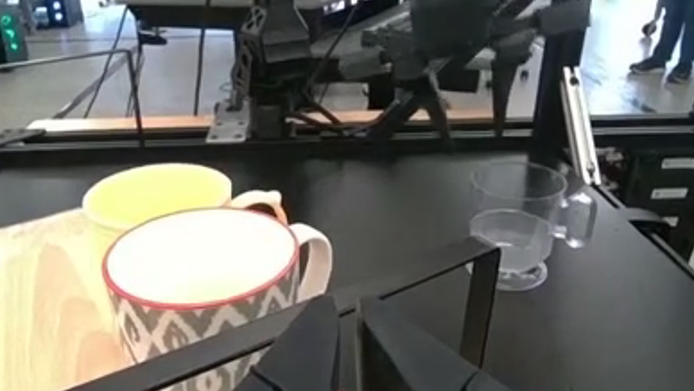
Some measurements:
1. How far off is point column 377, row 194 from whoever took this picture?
65.9 centimeters
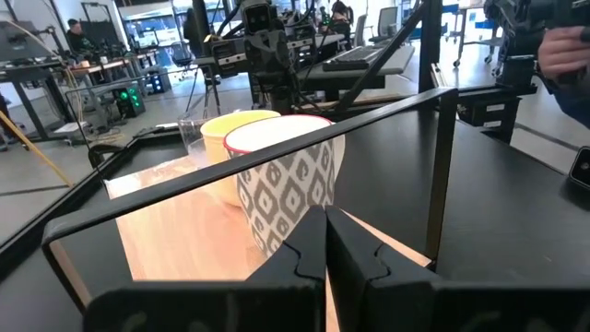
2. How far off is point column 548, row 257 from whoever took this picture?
27.6 centimeters
